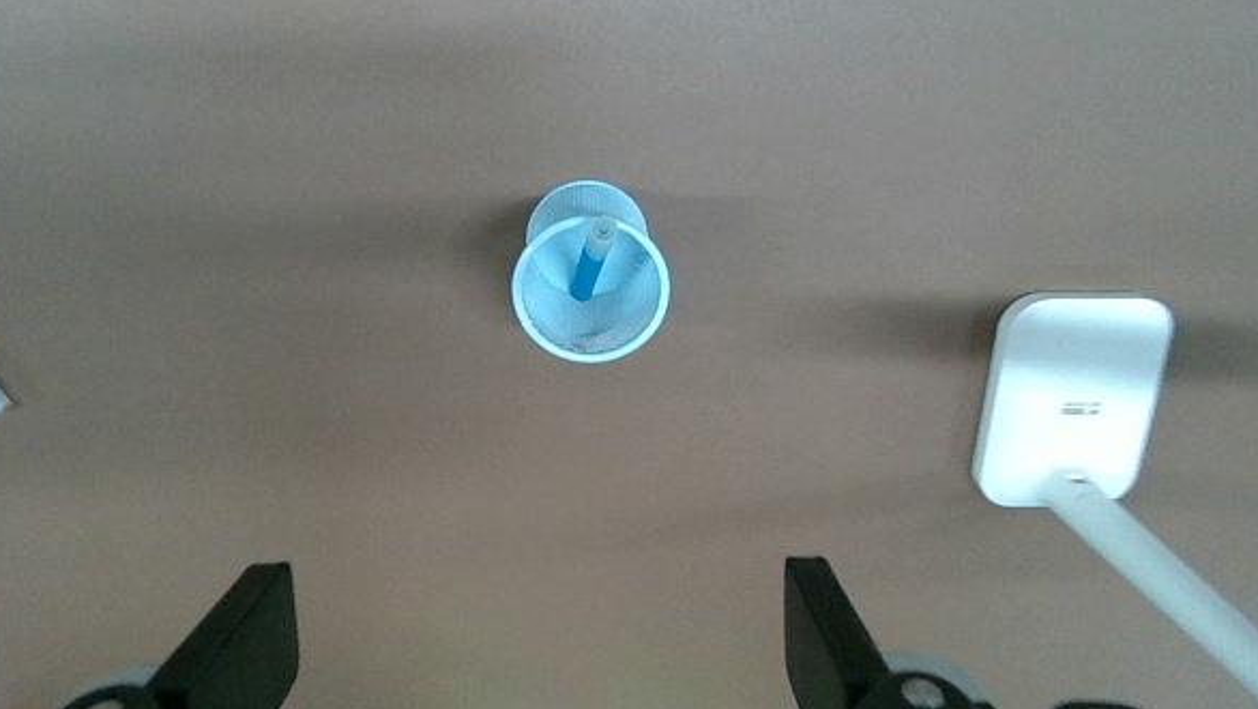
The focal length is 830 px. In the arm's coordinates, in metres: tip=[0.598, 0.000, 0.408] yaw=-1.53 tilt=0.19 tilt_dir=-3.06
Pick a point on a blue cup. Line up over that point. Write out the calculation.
Blue cup: pixel (621, 316)
Going straight down, the gripper lands at: (567, 177)
Offset right in the picture ≈ 0.033 m
Offset up in the picture ≈ -0.079 m
Picture right, in the arm's axes = (cos(yaw), sin(yaw)) = (cos(-1.53), sin(-1.53)) = (0.041, -0.999)
Picture up, in the arm's axes = (-sin(yaw), cos(yaw)) = (0.999, 0.041)
Move = offset right × picture right + offset up × picture up = 0.033 × (0.041, -0.999) + (-0.079) × (0.999, 0.041) = (-0.078, -0.036) m
Goal = tip + move = (0.598, 0.000) + (-0.078, -0.036) = (0.520, -0.036) m
Length of the move = √((-0.078)² + (-0.036)²) = 0.086 m
Lined up before moving (within 0.02 m)? 0.086 ≥ 0.02, so no
